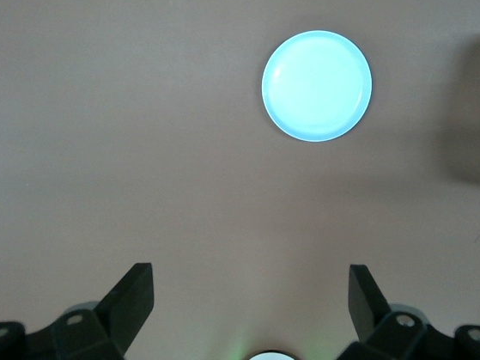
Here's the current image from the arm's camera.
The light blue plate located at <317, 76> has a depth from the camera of 0.574 meters.
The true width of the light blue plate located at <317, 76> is 0.185 meters.
